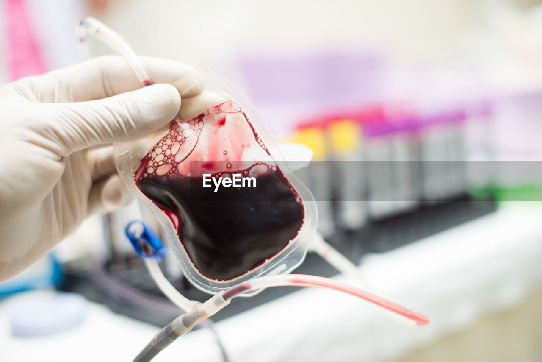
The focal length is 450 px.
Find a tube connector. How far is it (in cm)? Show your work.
Location: (199, 313)
Endpoints: (172, 329), (224, 298)
Size in pixels = sqrt((224 - 172)**2 + (329 - 298)**2) = 61 px
Real size ~ 3.0 cm
Depth = focal length * real size / size in pixels = 450 * 3.0 / 61 = 22.1 cm
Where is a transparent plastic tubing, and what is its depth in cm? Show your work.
Location: (112, 44)
Endpoints: (81, 21), (152, 83)
Size in pixels = sqrt((152 - 81)**2 + (83 - 21)**2) = 94 px
Real size ~ 5.3 cm
Depth = focal length * real size / size in pixels = 450 * 5.3 / 94 = 25.4 cm
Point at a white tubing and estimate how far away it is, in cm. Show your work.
Location: (323, 284)
Endpoints: (224, 292), (429, 319)
Size in pixels = sqrt((429 - 224)**2 + (319 - 292)**2) = 207 px
Real size ~ 9.9 cm
Depth = focal length * real size / size in pixels = 450 * 9.9 / 207 = 21.5 cm
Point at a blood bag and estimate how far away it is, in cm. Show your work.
Location: (220, 189)
Endpoints: (181, 95), (271, 274)
Size in pixels = sqrt((271 - 181)**2 + (274 - 95)**2) = 200 px
Real size ~ 10.2 cm
Depth = focal length * real size / size in pixels = 450 * 10.2 / 200 = 22.9 cm
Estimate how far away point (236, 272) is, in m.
0.233
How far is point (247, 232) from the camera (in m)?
0.225
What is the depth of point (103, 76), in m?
0.285
